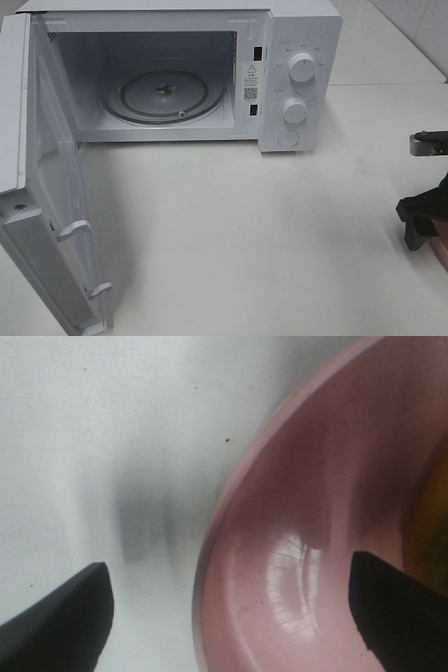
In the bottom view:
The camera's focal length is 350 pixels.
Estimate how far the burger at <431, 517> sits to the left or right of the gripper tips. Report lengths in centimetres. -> right: 7.4 centimetres
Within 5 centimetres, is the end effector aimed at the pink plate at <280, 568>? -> yes
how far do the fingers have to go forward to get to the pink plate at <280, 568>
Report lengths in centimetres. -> 1.6 centimetres
